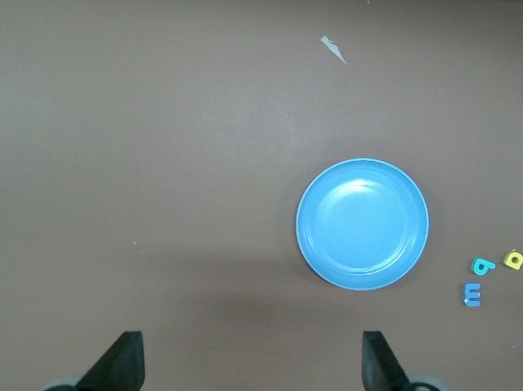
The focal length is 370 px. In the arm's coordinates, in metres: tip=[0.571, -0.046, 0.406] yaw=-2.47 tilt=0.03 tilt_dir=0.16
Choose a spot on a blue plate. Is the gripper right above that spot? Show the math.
Blue plate: pixel (363, 210)
Spot straight below the gripper: (277, 220)
Offset right in the picture ≈ 0.131 m
Offset up in the picture ≈ 0.012 m
Picture right, in the arm's axes = (cos(yaw), sin(yaw)) = (cos(-2.47), sin(-2.47)) = (-0.783, -0.622)
Picture up, in the arm's axes = (-sin(yaw), cos(yaw)) = (0.622, -0.783)
Move = offset right * picture right + offset up * picture up = 0.131 * (-0.783, -0.622) + 0.012 * (0.622, -0.783) = (-0.095, -0.091) m
Target = tip + move = (0.571, -0.046) + (-0.095, -0.091) = (0.476, -0.137) m
Length of the move = sqrt((-0.095)^2 + (-0.091)^2) = 0.132 m
Lined up (within 0.02 m)? 0.132 >= 0.02, so no
